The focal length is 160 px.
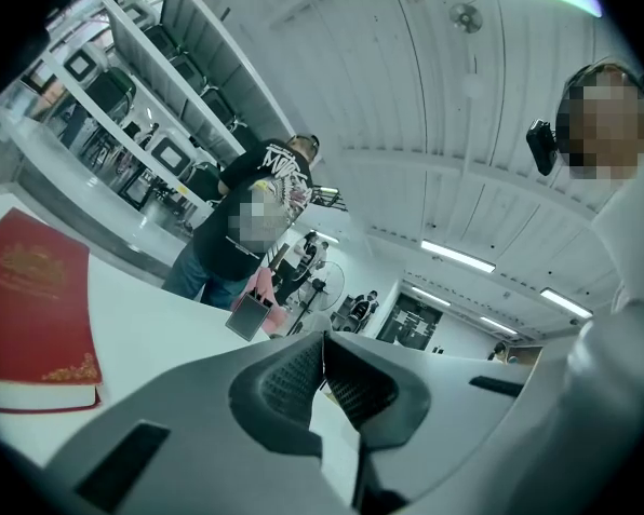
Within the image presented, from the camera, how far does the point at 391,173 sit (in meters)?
2.257

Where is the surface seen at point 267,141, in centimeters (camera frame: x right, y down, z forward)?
(-27.9, -58.7, 70.4)

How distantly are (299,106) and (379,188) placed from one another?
1847mm

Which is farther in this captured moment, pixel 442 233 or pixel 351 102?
pixel 442 233

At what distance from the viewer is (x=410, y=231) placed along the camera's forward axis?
3.242m

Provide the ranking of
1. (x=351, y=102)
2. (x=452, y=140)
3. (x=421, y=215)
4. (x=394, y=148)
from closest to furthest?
(x=452, y=140), (x=351, y=102), (x=394, y=148), (x=421, y=215)

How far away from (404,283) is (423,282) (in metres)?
0.577

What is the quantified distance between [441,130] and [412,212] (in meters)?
1.600

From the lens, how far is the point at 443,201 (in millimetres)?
2055

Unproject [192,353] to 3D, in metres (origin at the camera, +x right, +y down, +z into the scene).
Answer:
(-0.247, 0.187, 0.242)

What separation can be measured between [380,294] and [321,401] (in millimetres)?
4283

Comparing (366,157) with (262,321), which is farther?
(366,157)

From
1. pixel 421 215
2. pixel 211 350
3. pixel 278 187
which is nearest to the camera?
pixel 211 350

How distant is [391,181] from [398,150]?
631 millimetres

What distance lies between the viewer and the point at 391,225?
3473 millimetres

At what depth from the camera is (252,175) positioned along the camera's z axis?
0.712m

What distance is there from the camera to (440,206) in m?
2.178

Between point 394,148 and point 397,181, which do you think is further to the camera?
point 397,181

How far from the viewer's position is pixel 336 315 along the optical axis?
4485mm

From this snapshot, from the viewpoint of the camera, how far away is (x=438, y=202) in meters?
2.142

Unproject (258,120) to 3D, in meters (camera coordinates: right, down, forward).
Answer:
(-0.569, -1.224, 1.147)

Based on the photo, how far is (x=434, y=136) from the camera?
1.364 meters

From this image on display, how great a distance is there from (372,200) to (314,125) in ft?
5.890
